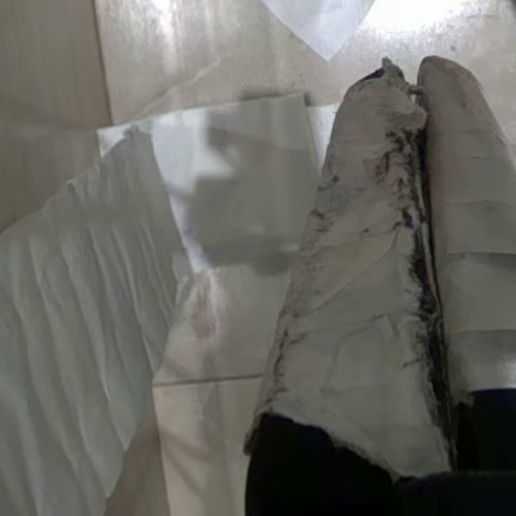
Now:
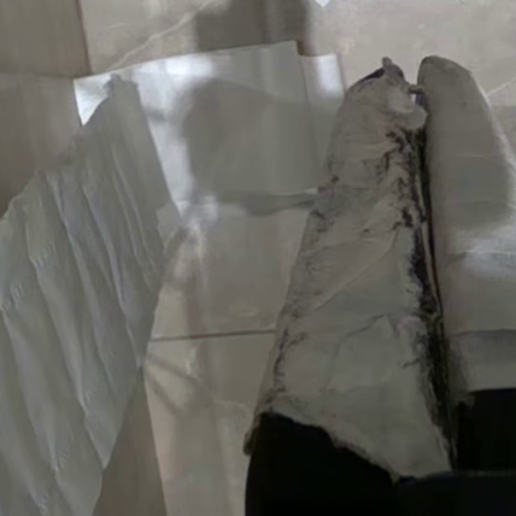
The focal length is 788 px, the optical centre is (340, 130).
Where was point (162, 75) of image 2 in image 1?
[177, 126]
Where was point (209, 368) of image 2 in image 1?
[220, 411]
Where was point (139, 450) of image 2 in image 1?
[152, 494]
